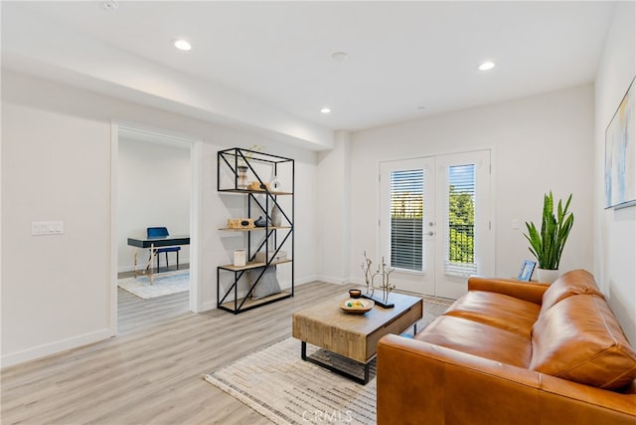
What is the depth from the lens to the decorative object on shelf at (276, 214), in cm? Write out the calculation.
Edges: (276, 205), (276, 226)
Actual size parallel to the image plane ≈ 31.6 cm
Size in pixels = 226 - 205 = 21 px
Focal length ≈ 310 px
Distance from the camera = focal length · actual size / size in pixels = 310 · 31.6 / 21 = 466.5 cm
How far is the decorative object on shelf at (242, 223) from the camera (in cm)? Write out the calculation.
Edges: (226, 223), (254, 223)
Actual size parallel to the image plane ≈ 37.0 cm
Size in pixels = 254 - 226 = 28 px
Distance from the camera = focal length · actual size / size in pixels = 310 · 37.0 / 28 = 409.6 cm
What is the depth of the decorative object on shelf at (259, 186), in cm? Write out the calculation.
Edges: (247, 185), (271, 187)
Actual size parallel to the image plane ≈ 32.1 cm
Size in pixels = √((271 - 247)² + (187 - 185)²) = 24 px
Distance from the camera = focal length · actual size / size in pixels = 310 · 32.1 / 24 = 414.6 cm
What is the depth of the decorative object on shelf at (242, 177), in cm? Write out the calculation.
Edges: (242, 165), (242, 189)
Actual size parallel to the image plane ≈ 31.4 cm
Size in pixels = 189 - 165 = 24 px
Distance from the camera = focal length · actual size / size in pixels = 310 · 31.4 / 24 = 405.6 cm
